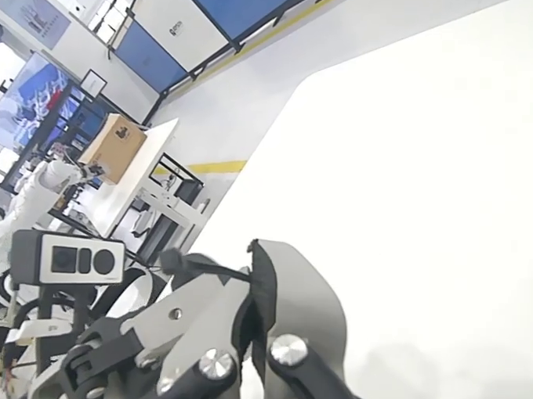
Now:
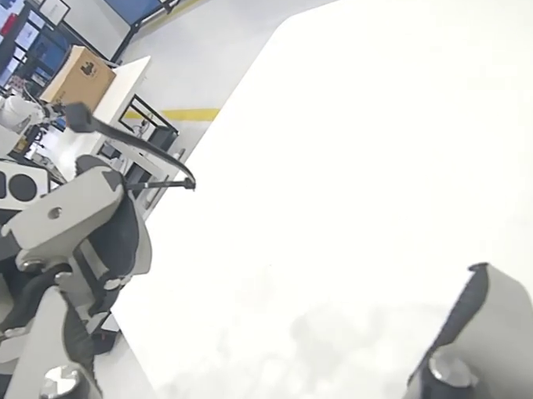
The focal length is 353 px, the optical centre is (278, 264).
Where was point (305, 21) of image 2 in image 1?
[326, 77]
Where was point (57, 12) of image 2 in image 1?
[96, 87]
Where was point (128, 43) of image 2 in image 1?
[157, 108]
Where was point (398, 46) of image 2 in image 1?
[423, 92]
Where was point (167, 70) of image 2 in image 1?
[193, 130]
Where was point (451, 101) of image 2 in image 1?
[486, 139]
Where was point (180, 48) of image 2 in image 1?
[205, 109]
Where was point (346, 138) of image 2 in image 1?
[377, 182]
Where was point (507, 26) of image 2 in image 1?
out of view
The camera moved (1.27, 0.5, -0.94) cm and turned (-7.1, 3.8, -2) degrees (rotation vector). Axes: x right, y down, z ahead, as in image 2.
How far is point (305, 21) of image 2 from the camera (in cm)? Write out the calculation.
Match in image 1: (326, 77)
Lens distortion: small
With the camera's turn undone = (326, 77) rotated by (7.1, -3.8, 2) degrees = (313, 20)
Shift in x = 313 − 305 = 8 px, too small to triangulate
Estimated depth ≈ 55.1 cm
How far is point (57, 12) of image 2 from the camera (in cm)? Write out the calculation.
Match in image 1: (96, 87)
Lens distortion: small
With the camera's turn undone = (96, 87) rotated by (7.1, -3.8, 2) degrees = (57, 12)
Shift in x = 57 − 57 = 0 px, too small to triangulate
Estimated depth ≈ 385.9 cm
